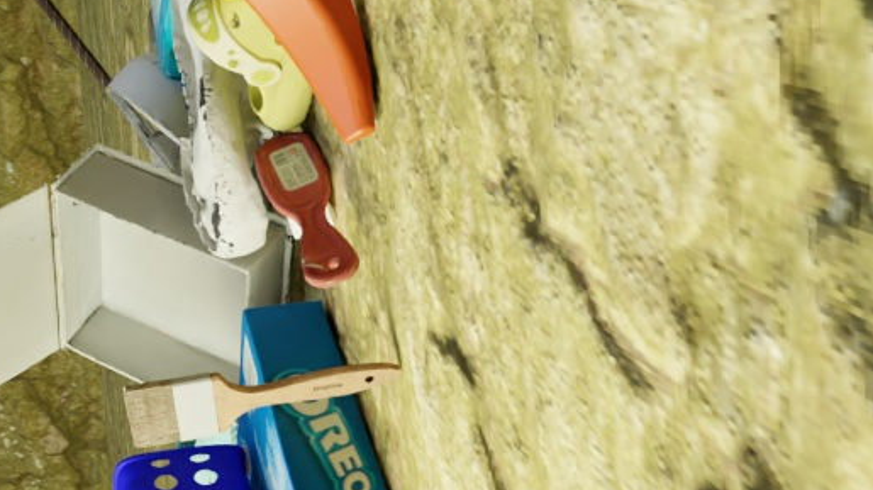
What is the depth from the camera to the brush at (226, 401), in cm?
80.6
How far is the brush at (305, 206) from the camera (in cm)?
91.8
